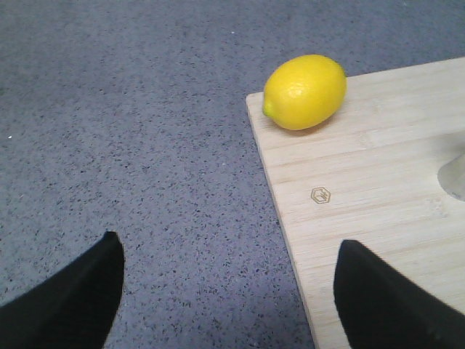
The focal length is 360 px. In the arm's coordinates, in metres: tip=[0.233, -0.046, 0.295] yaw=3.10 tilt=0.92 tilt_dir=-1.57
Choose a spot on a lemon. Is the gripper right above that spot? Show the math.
Lemon: pixel (304, 91)
Going straight down, the gripper lands at: (236, 335)
Gap right in the image ≈ 0.058 m
Gap up in the image ≈ 0.188 m
Image right, in the arm's axes = (cos(yaw), sin(yaw)) = (cos(3.10), sin(3.10)) = (-0.999, 0.042)
Image up, in the arm's axes = (-sin(yaw), cos(yaw)) = (-0.042, -0.999)
Move = gap right × image right + gap up × image up = 0.058 × (-0.999, 0.042) + 0.188 × (-0.042, -0.999) = (-0.066, -0.185) m
Goal = tip + move = (0.233, -0.046) + (-0.066, -0.185) = (0.167, -0.231) m
Length of the move = √((-0.066)² + (-0.185)²) = 0.196 m
Lined up (within 0.02 m)? 0.196 ≥ 0.02, so no
